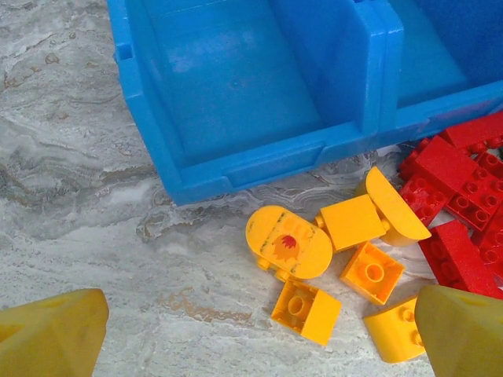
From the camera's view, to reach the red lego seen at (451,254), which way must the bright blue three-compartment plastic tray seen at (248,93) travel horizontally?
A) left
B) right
B
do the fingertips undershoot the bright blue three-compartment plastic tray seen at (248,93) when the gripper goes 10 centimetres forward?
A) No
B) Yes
B
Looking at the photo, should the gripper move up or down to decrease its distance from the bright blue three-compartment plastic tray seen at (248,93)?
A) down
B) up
B
